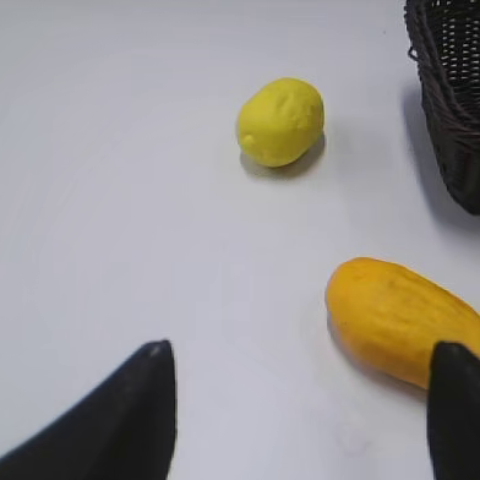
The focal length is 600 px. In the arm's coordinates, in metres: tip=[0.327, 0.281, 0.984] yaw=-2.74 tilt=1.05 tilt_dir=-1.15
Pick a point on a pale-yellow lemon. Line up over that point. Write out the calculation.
Pale-yellow lemon: pixel (279, 120)
Spot straight below the gripper: below the image
Gap right in the image ≈ -0.016 m
Gap up in the image ≈ 0.286 m
Image right, in the arm's axes = (cos(yaw), sin(yaw)) = (cos(-2.74), sin(-2.74)) = (-0.920, -0.391)
Image up, in the arm's axes = (-sin(yaw), cos(yaw)) = (0.391, -0.920)
Move = gap right × image right + gap up × image up = -0.016 × (-0.920, -0.391) + 0.286 × (0.391, -0.920) = (0.127, -0.257) m
Target = tip + move = (0.327, 0.281) + (0.127, -0.257) = (0.454, 0.024) m
Length of the move = √(0.127² + (-0.257)²) = 0.287 m
Lined up to begin with (within 0.02 m)? 0.287 ≥ 0.02, so no
